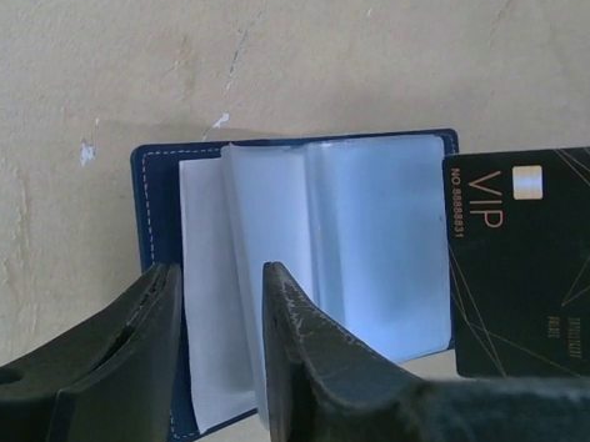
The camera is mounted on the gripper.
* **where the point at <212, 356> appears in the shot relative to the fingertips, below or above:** below
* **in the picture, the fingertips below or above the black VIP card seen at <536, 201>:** below
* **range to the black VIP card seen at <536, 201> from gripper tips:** 107 millimeters
